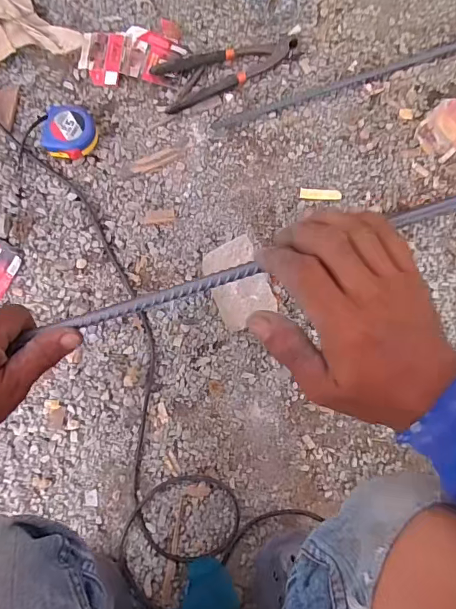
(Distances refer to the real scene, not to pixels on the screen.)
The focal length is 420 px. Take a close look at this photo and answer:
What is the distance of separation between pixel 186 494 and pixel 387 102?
0.636 meters

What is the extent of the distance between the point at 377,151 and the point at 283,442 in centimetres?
44.5

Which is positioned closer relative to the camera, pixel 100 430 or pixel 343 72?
pixel 100 430

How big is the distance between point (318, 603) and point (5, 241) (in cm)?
55.7

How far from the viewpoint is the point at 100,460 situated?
1.880 feet

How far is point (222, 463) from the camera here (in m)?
0.574

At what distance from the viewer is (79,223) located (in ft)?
1.967

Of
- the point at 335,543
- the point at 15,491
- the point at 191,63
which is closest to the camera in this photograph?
the point at 335,543

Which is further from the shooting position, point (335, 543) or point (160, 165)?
point (160, 165)

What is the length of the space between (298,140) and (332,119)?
0.203ft

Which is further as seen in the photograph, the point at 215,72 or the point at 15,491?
the point at 215,72

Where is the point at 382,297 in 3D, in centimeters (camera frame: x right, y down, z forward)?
(8.6, -0.4, 23.6)

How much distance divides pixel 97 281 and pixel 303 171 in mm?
339

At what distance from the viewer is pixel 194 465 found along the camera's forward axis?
1.872 feet

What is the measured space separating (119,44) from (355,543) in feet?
2.237

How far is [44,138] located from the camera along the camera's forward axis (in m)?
0.589

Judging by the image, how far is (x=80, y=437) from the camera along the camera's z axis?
0.571m

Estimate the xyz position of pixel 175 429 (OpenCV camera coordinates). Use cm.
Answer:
(-7.1, 17.1, 57.9)

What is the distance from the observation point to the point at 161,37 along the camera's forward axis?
627 mm

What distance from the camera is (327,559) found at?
0.284m

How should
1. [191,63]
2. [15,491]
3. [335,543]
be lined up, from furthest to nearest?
[191,63]
[15,491]
[335,543]

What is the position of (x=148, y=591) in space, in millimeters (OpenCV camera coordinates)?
(-103, 373, 549)

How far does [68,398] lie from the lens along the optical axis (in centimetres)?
57.4
